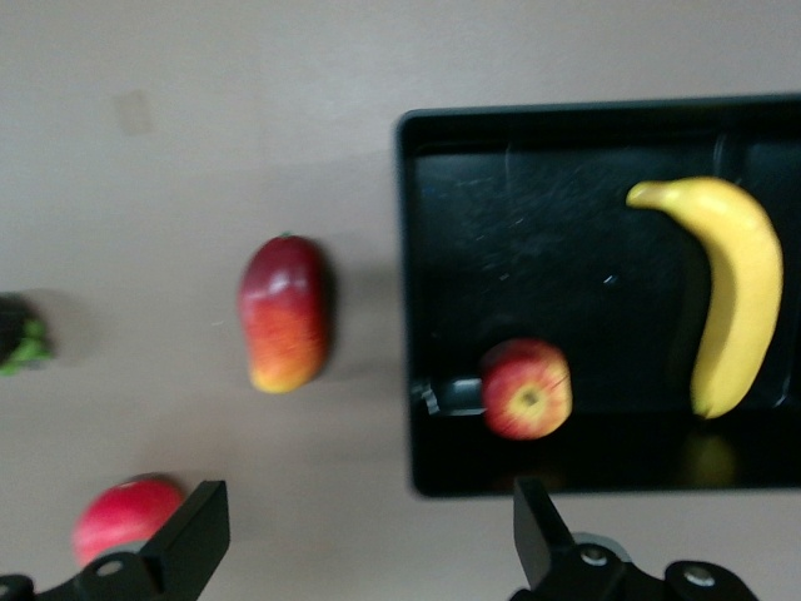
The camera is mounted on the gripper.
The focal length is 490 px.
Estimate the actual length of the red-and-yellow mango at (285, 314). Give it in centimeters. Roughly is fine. 11 cm
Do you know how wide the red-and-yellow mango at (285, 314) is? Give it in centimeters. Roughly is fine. 6 cm
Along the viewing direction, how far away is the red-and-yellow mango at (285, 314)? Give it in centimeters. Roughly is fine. 34 cm
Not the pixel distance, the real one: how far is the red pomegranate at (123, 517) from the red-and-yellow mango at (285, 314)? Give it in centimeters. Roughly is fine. 22 cm
